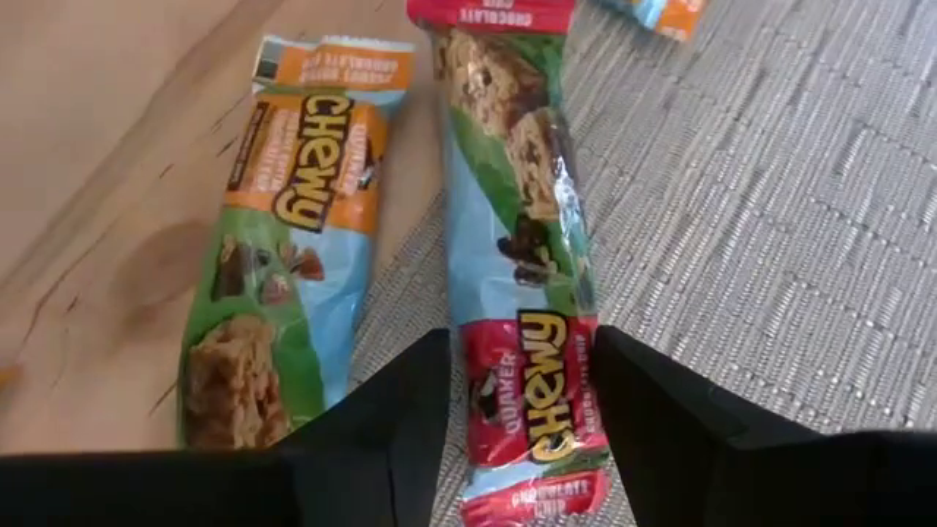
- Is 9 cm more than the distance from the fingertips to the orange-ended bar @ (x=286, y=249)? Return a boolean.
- True
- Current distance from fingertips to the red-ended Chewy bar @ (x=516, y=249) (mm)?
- 22 mm
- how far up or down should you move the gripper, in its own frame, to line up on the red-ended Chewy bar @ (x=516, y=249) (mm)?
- Up 20 mm
